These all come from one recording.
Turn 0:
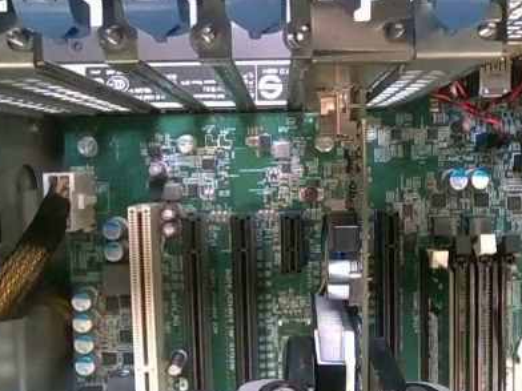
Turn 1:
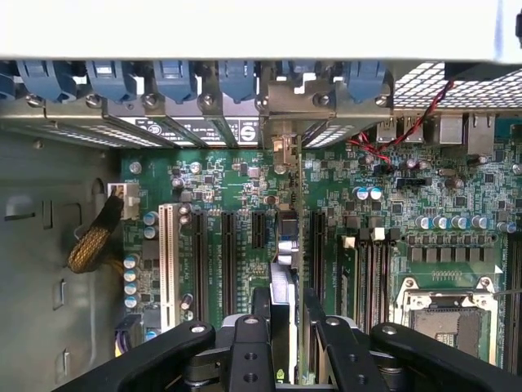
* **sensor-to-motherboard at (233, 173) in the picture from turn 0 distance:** 23 cm
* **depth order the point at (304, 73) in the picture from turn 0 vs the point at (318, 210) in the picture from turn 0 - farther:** the point at (318, 210) in the picture from turn 0
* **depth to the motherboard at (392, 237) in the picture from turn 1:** 21 cm
